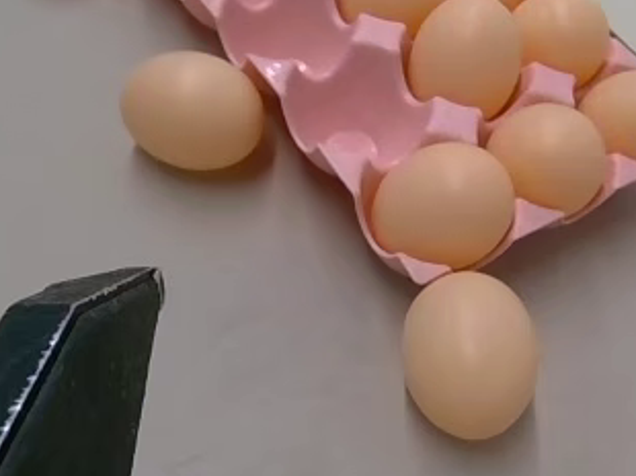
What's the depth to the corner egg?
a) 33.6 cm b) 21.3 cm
b
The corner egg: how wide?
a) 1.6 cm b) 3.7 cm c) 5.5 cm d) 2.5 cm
b
